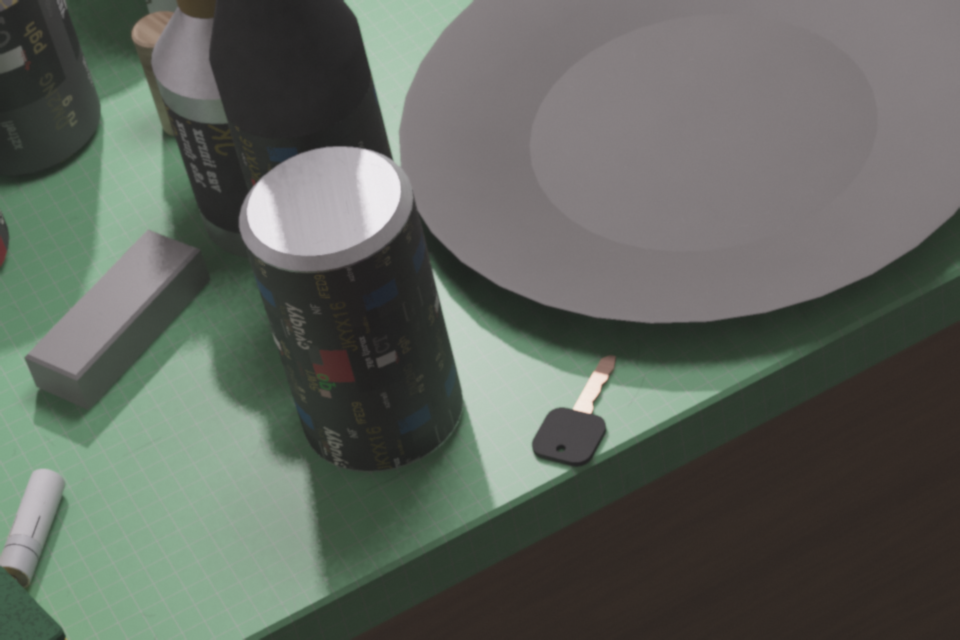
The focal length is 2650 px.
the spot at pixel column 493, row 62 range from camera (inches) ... 47.1
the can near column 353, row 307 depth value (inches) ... 38.7
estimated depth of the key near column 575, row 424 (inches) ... 41.3
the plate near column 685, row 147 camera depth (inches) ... 45.2
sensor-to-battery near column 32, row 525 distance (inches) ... 41.2
